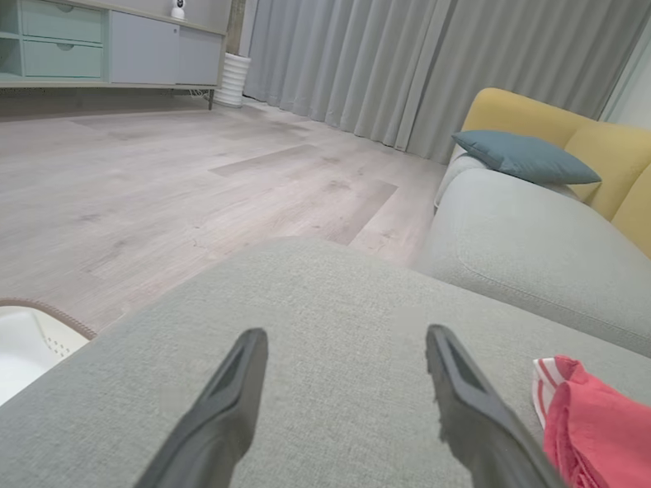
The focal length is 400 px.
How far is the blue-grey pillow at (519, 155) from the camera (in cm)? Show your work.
True span ≈ 63.8 cm
Opposite edges: (455, 133), (597, 182)
Apparent span = √((597 − 455)² + (182 − 133)²) = 150 px
Distance from the camera = focal length × true span / apparent span = 400 × 63.8 / 150 = 170.1 cm
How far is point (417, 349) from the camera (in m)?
0.34
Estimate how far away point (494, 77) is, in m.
3.25
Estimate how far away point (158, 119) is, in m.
2.27
